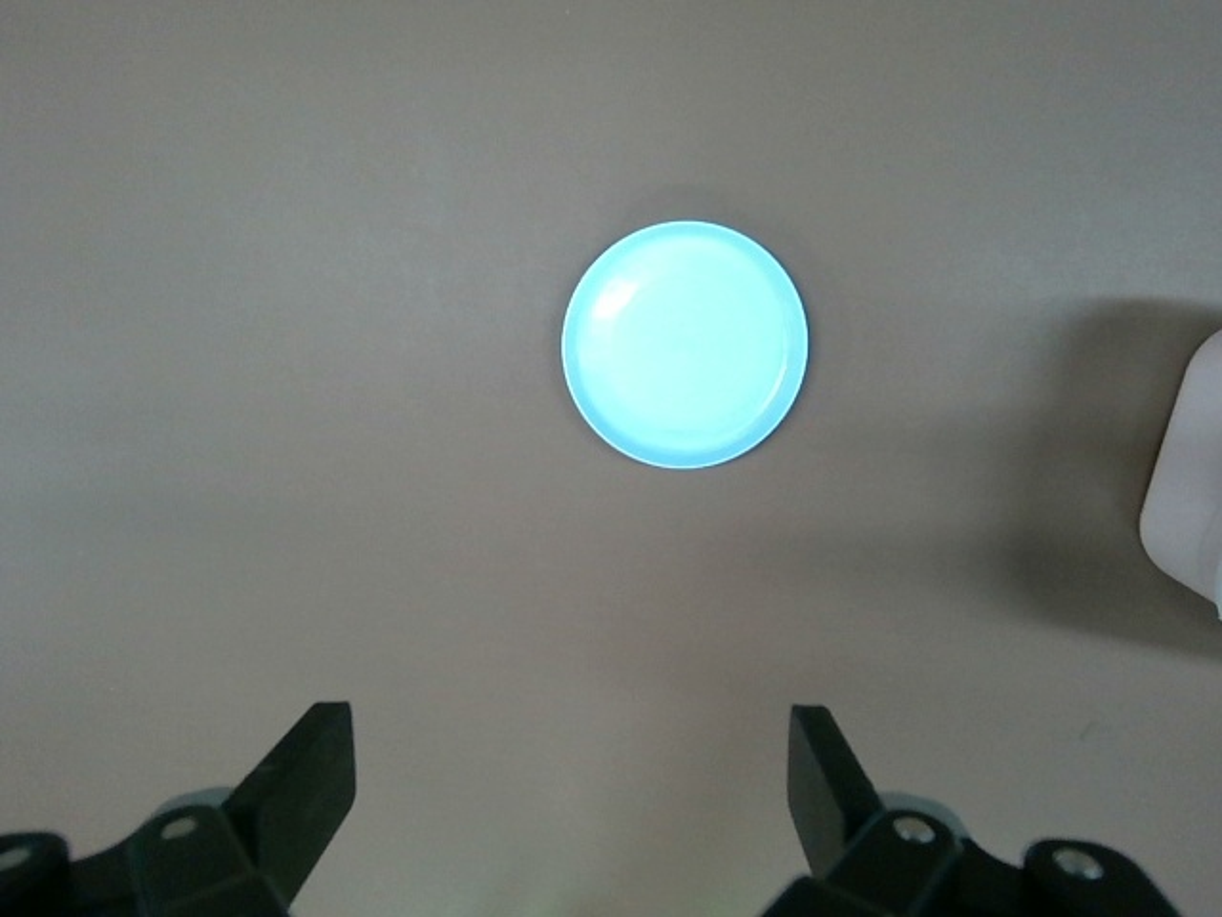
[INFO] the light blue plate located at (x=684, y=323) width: 18.5 centimetres
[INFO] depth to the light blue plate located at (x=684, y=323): 56.8 centimetres
